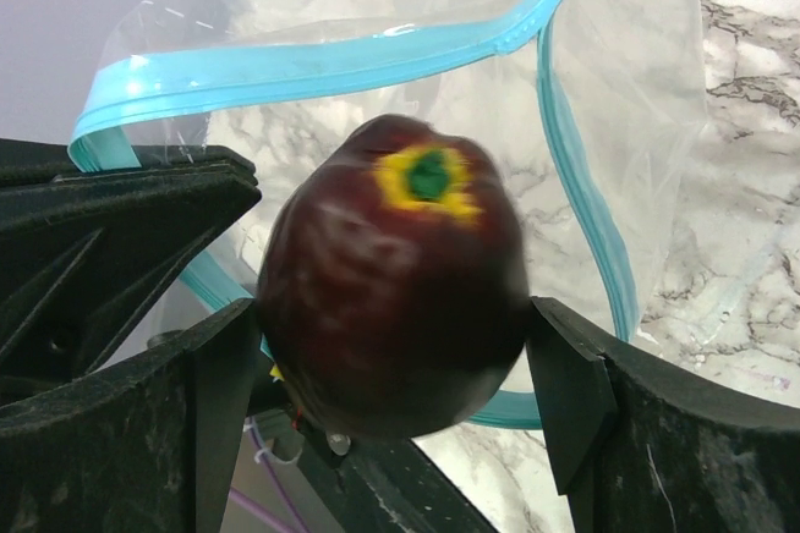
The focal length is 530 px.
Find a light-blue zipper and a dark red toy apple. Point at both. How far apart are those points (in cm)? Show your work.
Light-blue zipper: pixel (164, 86), depth: about 10.4 cm
Dark red toy apple: pixel (394, 295), depth: about 11.3 cm
Gap across the image: about 6.2 cm
Depth gap = 11.3 - 10.4 = 0.9 cm
Distance = sqrt(gap across the image^2 + depth gap^2) = sqrt(6.2^2 + 0.9^2) = 6.3 cm
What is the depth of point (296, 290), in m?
0.120
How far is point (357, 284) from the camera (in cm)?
11.3
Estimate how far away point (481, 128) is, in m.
0.344
